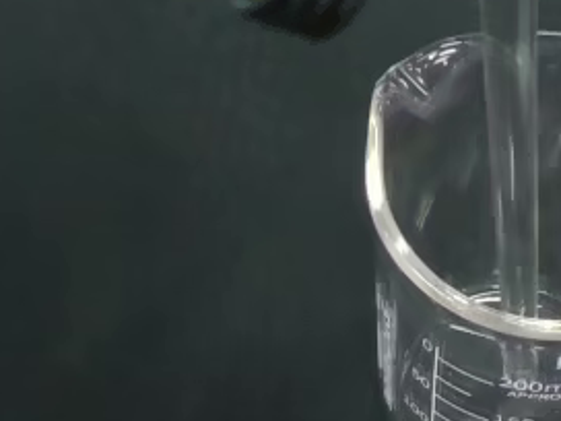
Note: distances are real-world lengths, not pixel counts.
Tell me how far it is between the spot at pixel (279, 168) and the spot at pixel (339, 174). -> About 17 mm, straight-line.
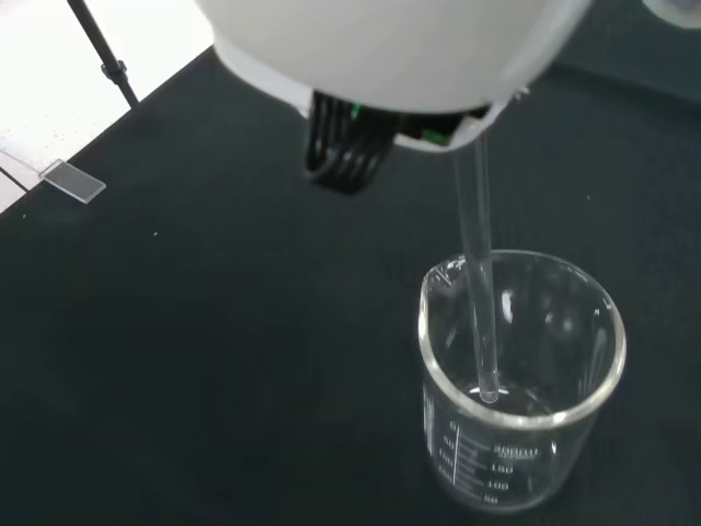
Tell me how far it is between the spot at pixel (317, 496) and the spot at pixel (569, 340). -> About 130 mm, straight-line.
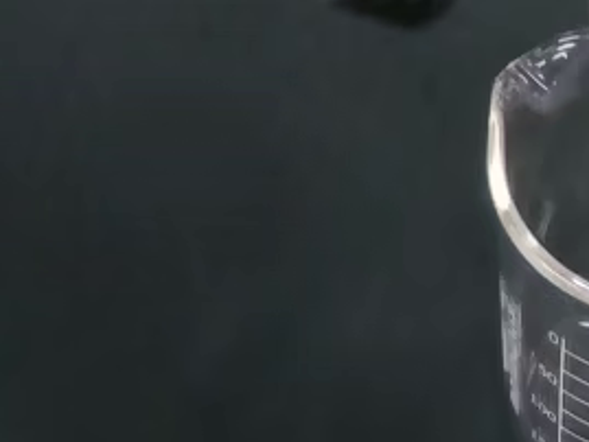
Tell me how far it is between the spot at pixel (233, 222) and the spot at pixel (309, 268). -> About 28 mm, straight-line.
